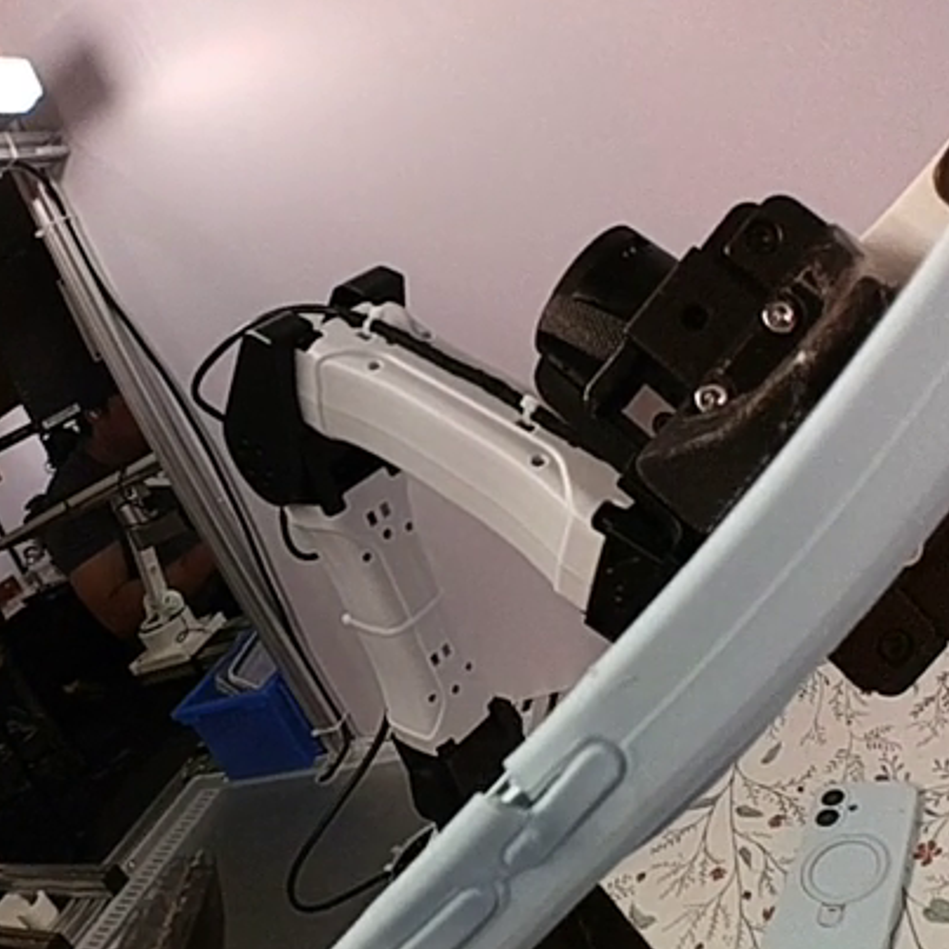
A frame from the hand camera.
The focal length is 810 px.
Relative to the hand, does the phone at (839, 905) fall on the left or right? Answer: Right, I think.
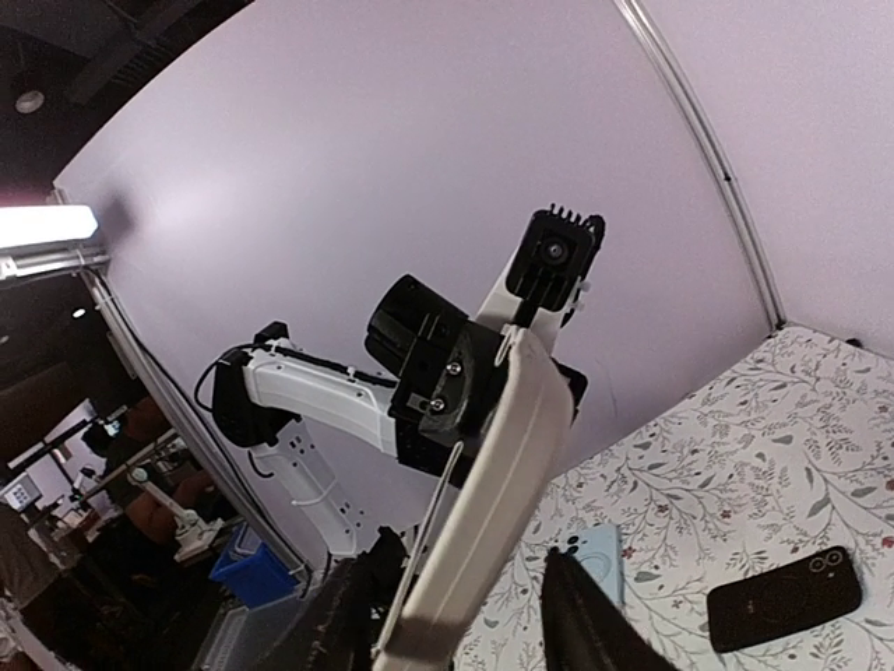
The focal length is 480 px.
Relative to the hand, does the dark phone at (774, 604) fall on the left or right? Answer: Right, I think.
